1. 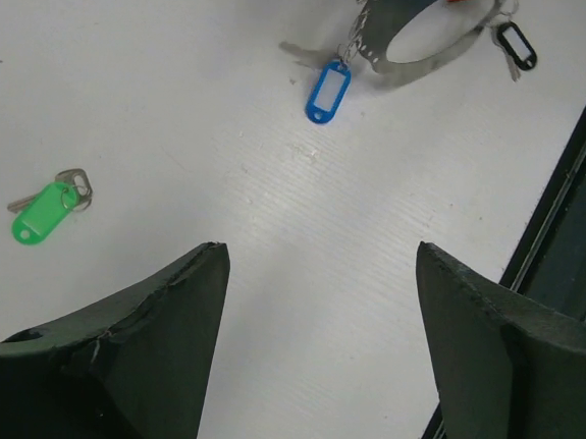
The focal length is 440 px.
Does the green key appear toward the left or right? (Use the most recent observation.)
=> Left.
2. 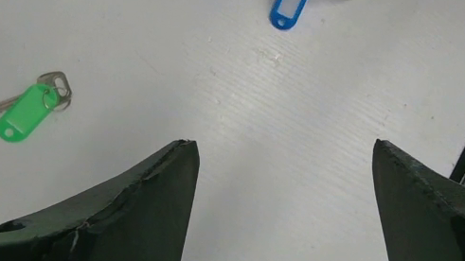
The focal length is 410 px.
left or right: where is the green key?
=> Left.
